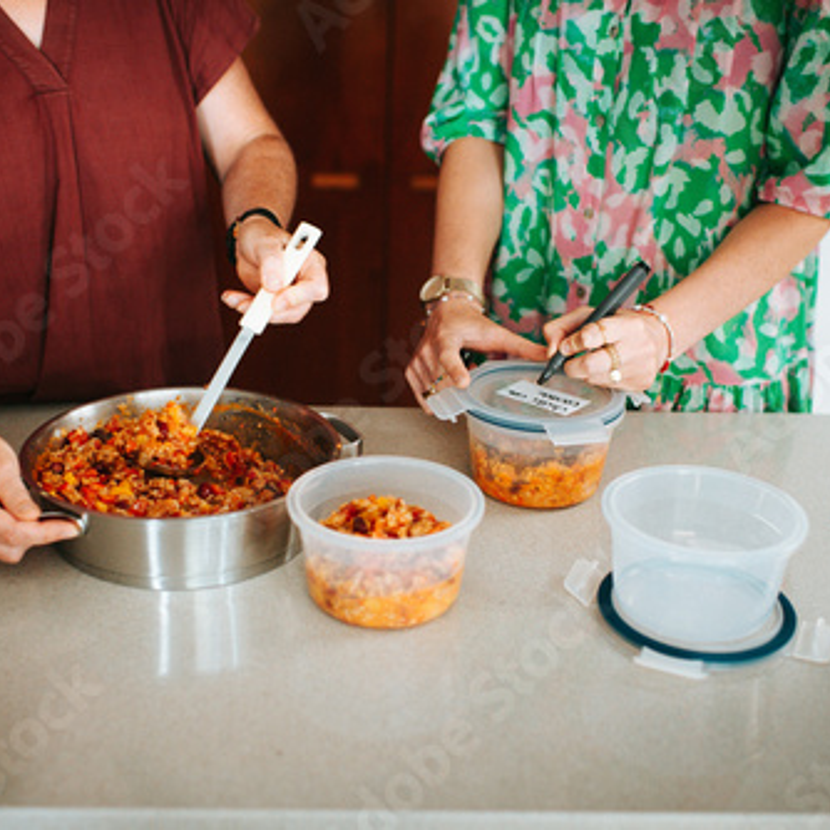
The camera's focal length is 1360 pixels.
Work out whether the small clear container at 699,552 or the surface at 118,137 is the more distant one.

In this photo, of the small clear container at 699,552 and the surface at 118,137, the more distant one is the surface at 118,137.

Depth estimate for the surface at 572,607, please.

The camera sees the surface at 572,607 at a depth of 1.093 metres.

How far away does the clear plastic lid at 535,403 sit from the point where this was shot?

The scene depth at the clear plastic lid at 535,403 is 1.224 metres.

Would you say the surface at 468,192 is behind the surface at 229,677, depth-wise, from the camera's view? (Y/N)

Y

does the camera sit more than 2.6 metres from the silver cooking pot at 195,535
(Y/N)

N

